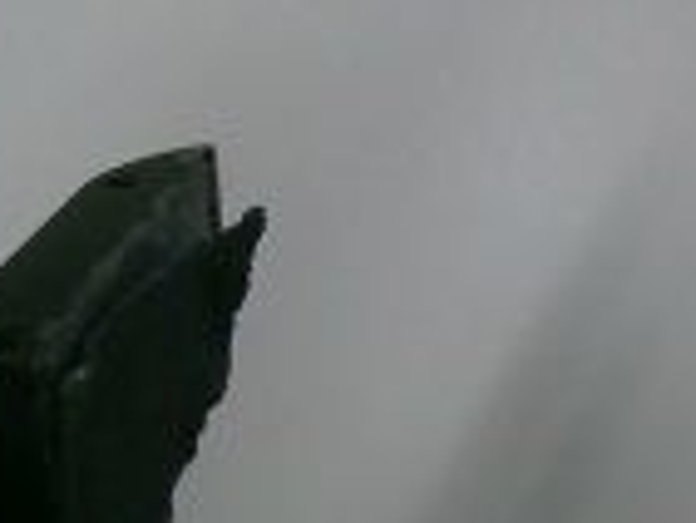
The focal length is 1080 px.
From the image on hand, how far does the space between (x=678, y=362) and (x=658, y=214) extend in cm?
3.0

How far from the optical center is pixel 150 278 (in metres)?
0.086

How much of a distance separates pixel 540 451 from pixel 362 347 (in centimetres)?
3.5

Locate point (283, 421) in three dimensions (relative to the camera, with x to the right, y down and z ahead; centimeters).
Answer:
(-1.0, 2.6, 18.5)

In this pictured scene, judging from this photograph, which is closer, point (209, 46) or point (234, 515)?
point (234, 515)

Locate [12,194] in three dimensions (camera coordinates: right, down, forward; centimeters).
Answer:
(-6.0, -1.3, 20.6)

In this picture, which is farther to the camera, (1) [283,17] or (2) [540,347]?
(1) [283,17]

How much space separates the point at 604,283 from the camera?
19.4 centimetres

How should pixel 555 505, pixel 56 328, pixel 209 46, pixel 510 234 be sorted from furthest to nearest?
pixel 209 46 > pixel 510 234 > pixel 555 505 > pixel 56 328

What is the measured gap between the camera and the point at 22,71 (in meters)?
0.218

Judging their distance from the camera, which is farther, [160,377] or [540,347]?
[540,347]

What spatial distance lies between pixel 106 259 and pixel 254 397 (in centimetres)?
10.8

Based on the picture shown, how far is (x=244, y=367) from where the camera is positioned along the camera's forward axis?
190 mm

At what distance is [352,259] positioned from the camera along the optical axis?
0.198 meters

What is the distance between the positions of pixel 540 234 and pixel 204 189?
11.1cm

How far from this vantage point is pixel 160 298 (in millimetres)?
86

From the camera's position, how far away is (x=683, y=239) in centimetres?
19.8

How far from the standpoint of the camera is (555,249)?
0.649ft

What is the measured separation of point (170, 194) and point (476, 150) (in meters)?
0.122

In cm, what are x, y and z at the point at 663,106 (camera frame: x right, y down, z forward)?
(6.5, -3.1, 21.1)

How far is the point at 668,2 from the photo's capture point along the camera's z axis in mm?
223

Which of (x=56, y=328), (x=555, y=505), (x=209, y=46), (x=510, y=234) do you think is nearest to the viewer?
(x=56, y=328)
